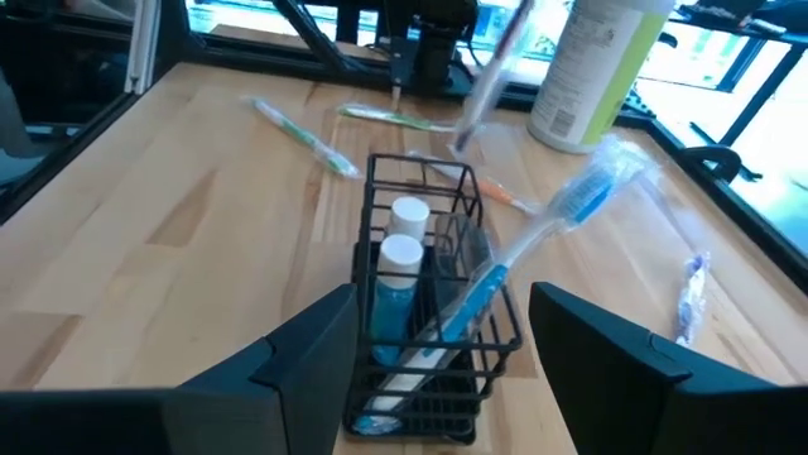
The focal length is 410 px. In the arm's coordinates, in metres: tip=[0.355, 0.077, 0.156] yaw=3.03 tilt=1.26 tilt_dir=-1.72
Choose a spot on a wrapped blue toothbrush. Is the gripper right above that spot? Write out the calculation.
Wrapped blue toothbrush: at (554, 221)
Going straight down, the gripper lands: below the picture
Offset right in the picture ≈ 0.056 m
Offset up in the picture ≈ 0.070 m
Picture right, in the arm's axes = (cos(yaw), sin(yaw)) = (cos(3.03), sin(3.03)) = (-0.994, 0.111)
Picture up, in the arm's axes = (-sin(yaw), cos(yaw)) = (-0.111, -0.994)
Move = offset right × picture right + offset up × picture up = 0.056 × (-0.994, 0.111) + 0.070 × (-0.111, -0.994) = (-0.063, -0.063) m
Target = tip + move = (0.355, 0.077) + (-0.063, -0.063) = (0.292, 0.014) m
Length of the move = √((-0.063)² + (-0.063)²) = 0.089 m
Lined up (within 0.02 m)? 0.089 ≥ 0.02, so no
